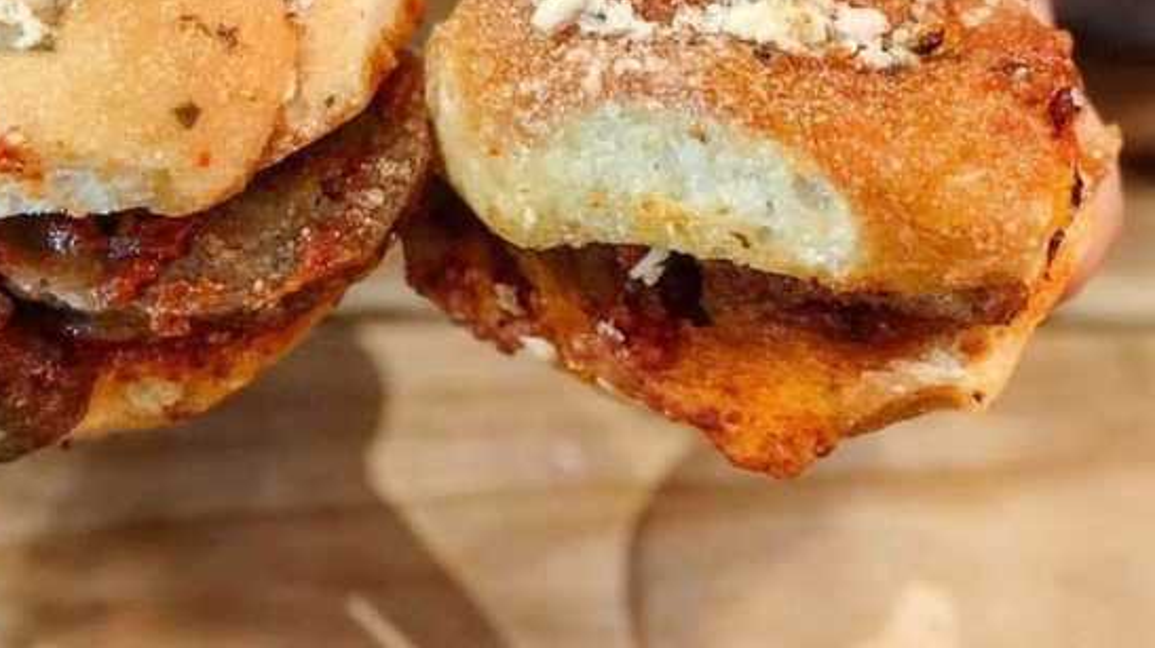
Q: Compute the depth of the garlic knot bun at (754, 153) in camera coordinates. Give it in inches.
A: 10.8 inches
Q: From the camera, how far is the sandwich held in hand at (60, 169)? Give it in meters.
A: 0.278 meters
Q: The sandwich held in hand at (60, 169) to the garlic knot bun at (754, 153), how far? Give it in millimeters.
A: 73 millimeters
